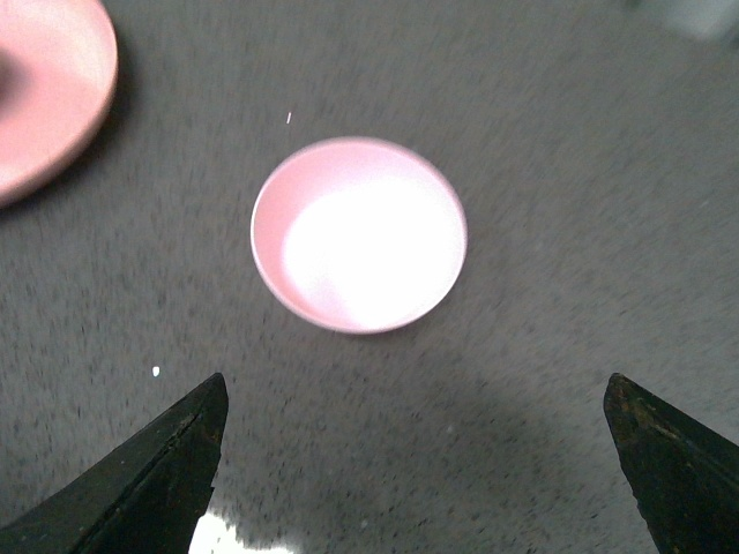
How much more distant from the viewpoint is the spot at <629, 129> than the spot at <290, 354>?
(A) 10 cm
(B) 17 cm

A

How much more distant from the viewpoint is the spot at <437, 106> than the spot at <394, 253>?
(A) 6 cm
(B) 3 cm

A

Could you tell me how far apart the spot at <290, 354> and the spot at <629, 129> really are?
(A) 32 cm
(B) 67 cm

A

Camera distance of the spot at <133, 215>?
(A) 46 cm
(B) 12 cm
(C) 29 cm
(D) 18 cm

C

